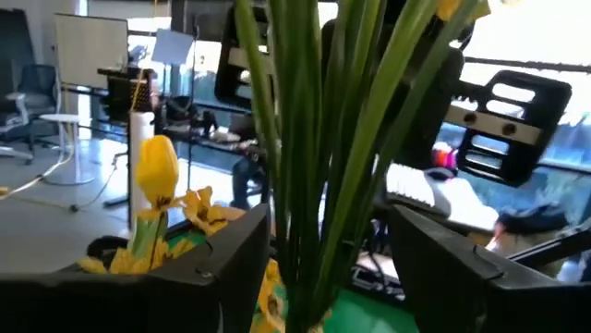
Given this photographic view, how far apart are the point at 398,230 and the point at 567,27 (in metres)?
3.27

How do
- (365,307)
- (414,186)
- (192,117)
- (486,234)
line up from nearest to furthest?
(365,307), (486,234), (414,186), (192,117)

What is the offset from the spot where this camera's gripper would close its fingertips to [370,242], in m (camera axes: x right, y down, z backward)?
(0.136, 0.129, -0.493)

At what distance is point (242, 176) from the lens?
2820 mm

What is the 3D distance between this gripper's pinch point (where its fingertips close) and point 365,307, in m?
0.49

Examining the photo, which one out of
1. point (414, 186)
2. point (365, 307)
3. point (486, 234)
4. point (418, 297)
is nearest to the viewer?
point (418, 297)

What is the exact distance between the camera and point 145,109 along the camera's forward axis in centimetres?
215.7

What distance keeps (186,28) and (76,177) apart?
6.736ft

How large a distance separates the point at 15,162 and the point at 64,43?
152.3 cm

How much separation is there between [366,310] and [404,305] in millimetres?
78

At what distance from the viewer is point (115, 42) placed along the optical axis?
3.50 meters

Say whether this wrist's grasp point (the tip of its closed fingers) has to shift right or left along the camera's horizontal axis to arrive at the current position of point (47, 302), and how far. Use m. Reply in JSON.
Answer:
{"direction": "left", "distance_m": 0.040}

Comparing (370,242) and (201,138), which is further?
(201,138)

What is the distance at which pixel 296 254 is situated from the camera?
0.10 m

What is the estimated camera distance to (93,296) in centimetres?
3.5

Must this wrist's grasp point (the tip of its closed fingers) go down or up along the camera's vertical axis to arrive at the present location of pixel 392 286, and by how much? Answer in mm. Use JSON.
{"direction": "down", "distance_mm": 204}

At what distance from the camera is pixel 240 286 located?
74 mm

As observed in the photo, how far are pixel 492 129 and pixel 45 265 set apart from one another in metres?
2.47

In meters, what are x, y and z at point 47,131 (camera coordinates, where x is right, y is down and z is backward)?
(-3.115, -0.465, -3.671)

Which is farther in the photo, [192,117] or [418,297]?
[192,117]

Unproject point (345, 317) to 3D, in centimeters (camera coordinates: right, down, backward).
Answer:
(7.9, 24.7, -49.6)

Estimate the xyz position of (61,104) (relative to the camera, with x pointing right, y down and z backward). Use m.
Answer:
(-3.004, -0.825, -3.747)

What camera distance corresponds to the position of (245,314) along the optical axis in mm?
80

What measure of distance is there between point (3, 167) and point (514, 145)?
175.10 inches

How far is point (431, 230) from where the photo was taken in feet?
0.28

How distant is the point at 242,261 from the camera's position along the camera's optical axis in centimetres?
7.4

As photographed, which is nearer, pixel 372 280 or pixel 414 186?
pixel 372 280
